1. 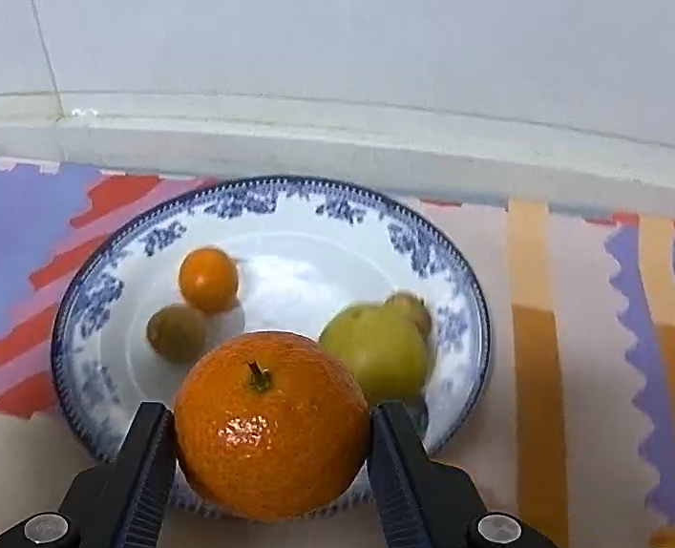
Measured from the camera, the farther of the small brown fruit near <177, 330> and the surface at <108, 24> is the surface at <108, 24>.
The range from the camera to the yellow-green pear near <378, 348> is 0.236 meters.
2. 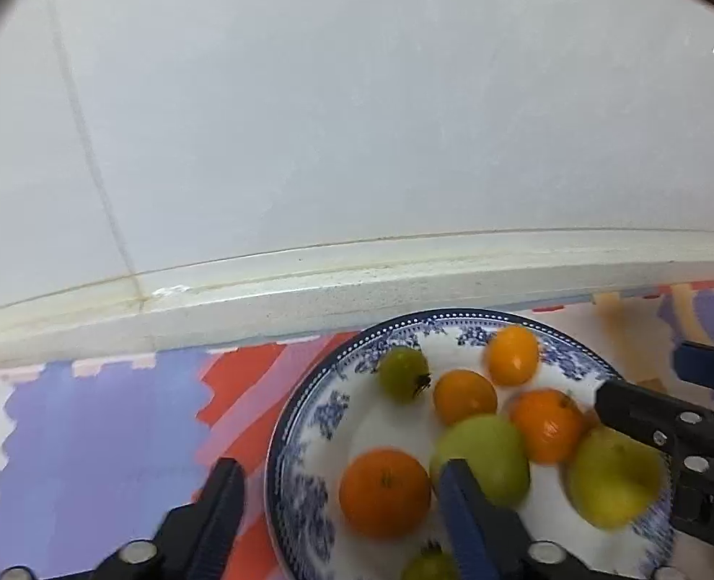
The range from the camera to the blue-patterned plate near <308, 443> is 0.214 meters.
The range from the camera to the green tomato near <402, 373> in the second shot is 0.236 meters.
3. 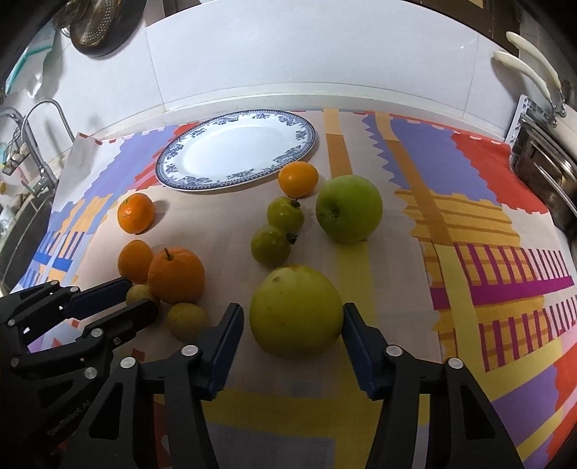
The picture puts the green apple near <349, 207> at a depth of 0.141 meters.
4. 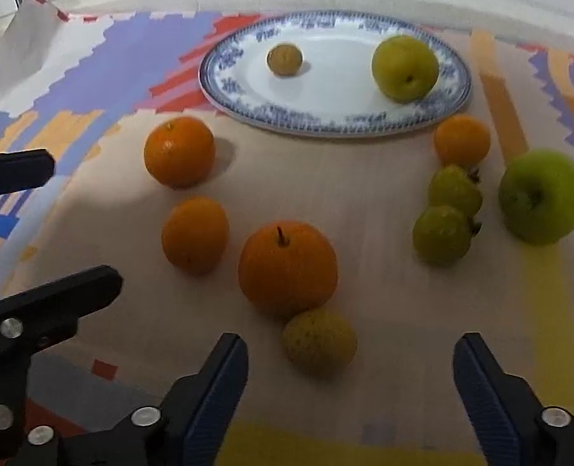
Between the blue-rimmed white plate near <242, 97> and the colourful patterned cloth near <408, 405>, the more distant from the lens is the blue-rimmed white plate.
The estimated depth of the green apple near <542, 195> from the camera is 0.157 meters.
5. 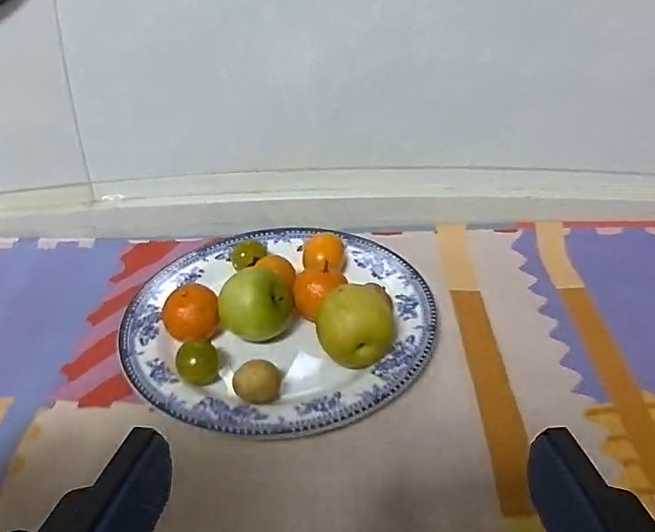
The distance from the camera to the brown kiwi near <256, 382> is 0.311 meters.
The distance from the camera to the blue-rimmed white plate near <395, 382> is 0.318 meters.
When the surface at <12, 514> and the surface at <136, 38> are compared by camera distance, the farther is the surface at <136, 38>.
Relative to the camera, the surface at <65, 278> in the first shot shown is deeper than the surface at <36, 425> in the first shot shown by 0.071 meters.
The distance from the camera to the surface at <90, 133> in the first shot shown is 0.373 meters.
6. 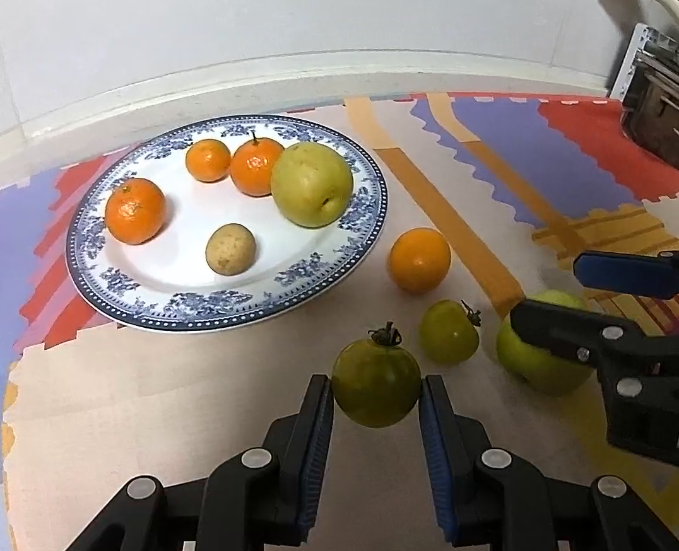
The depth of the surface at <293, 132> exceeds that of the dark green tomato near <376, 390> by 0.196 meters.
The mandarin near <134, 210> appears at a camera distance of 0.208 meters.
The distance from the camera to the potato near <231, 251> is 0.195 meters.
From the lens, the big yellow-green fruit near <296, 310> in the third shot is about 0.094 meters away.
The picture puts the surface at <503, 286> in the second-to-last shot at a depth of 0.410 meters.
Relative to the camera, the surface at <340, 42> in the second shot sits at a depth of 0.190 meters.
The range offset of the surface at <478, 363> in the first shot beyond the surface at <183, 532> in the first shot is 0.050 meters.
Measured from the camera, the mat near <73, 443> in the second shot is 0.219 meters away.
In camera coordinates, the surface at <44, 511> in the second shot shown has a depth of 0.184 meters.
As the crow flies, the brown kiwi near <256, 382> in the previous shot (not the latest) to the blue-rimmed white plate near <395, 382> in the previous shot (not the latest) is 0.081 meters.
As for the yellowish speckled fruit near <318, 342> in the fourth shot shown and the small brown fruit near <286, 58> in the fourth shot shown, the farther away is the small brown fruit.
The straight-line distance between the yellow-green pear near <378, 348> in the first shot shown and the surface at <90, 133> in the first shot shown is 0.264 meters.
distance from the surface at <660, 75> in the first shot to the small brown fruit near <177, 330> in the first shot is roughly 0.301 meters
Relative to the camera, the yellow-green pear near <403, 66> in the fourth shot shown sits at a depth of 0.238 meters.
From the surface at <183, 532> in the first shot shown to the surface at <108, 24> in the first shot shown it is 0.297 meters.
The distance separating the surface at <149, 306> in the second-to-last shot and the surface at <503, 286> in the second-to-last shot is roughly 0.269 meters.
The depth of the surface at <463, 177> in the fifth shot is 0.455 meters.
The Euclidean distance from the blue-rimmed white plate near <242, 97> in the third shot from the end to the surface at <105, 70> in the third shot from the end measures 0.193 meters.
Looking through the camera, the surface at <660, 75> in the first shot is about 0.292 meters away.
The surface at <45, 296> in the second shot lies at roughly 0.245 meters from the camera.
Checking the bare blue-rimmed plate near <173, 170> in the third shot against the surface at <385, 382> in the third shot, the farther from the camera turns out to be the bare blue-rimmed plate near <173, 170> in the third shot.
